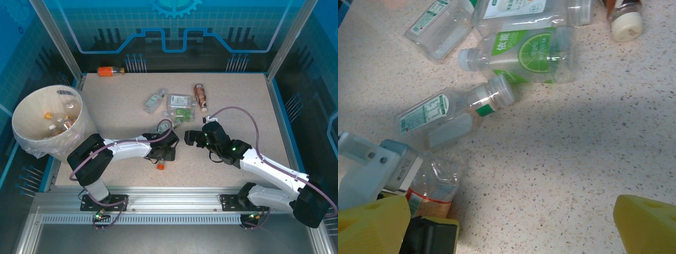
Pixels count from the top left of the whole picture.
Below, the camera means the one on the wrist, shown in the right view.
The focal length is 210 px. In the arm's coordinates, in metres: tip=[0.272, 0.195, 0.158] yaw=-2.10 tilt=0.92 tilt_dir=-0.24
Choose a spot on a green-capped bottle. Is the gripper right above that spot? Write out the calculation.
Green-capped bottle: pixel (451, 113)
Going straight down, the gripper lands at: (559, 212)
Offset right in the picture ≈ -0.107 m
Offset up in the picture ≈ 0.110 m
Picture right, in the arm's axes = (cos(yaw), sin(yaw)) = (cos(-2.10), sin(-2.10)) = (-0.505, -0.863)
Picture up, in the arm's axes = (-sin(yaw), cos(yaw)) = (0.863, -0.505)
Move = offset right · picture right + offset up · picture up = -0.107 · (-0.505, -0.863) + 0.110 · (0.863, -0.505) = (0.149, 0.037) m
Target = tip + move = (0.272, 0.195) + (0.149, 0.037) = (0.421, 0.232) m
Distance to move = √(0.149² + 0.037²) = 0.154 m
Lined up (within 0.02 m)? 0.154 ≥ 0.02, so no
